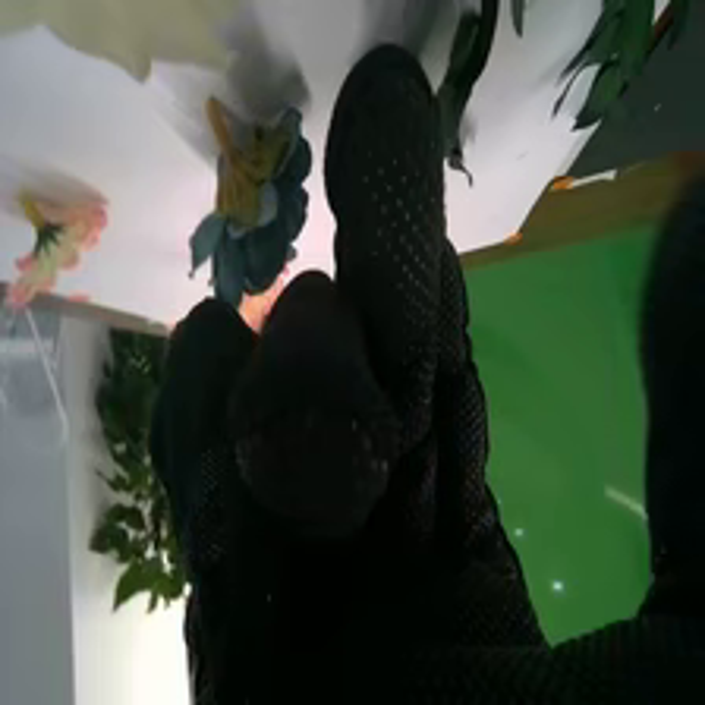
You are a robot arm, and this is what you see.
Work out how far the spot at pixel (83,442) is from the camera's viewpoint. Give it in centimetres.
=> 263
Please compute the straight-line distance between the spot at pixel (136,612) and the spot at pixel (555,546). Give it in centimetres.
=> 331
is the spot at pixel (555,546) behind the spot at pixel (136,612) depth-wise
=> Nope
